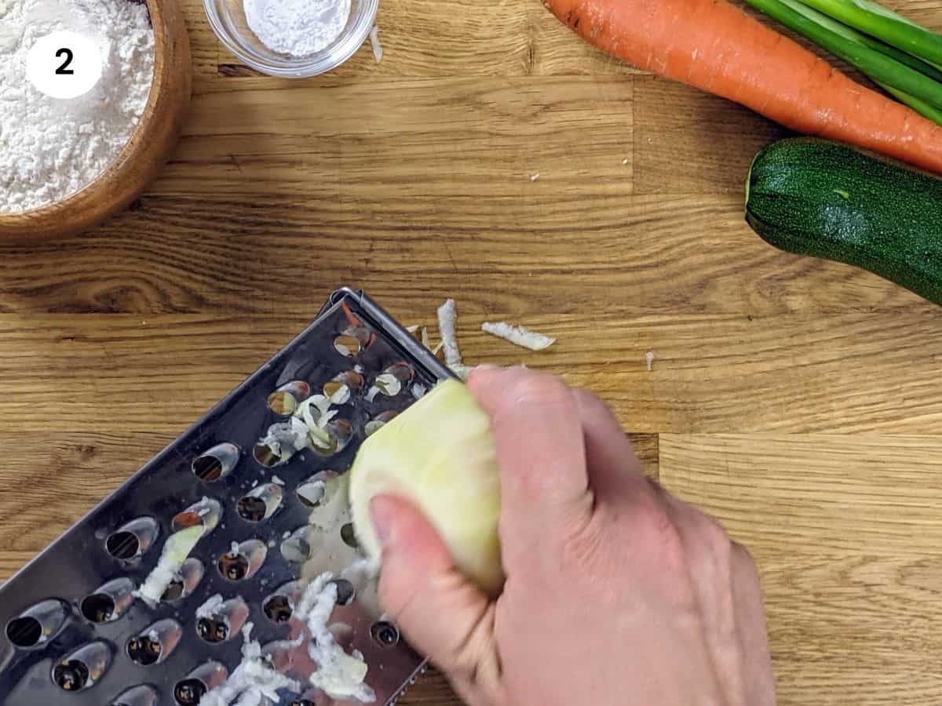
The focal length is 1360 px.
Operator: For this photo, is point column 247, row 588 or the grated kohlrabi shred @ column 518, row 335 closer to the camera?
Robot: point column 247, row 588
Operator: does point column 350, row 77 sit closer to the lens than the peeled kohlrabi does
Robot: no
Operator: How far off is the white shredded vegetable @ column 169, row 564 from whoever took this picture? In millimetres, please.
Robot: approx. 432 mm
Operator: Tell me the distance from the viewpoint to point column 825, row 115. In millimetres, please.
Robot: approx. 546 mm
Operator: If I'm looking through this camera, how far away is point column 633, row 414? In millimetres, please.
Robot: approx. 536 mm
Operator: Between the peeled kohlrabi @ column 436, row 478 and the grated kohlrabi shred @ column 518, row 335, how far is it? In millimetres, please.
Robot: approx. 122 mm
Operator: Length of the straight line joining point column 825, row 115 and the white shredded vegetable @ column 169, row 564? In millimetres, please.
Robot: approx. 310 mm
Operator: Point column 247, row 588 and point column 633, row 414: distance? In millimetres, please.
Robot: approx. 175 mm
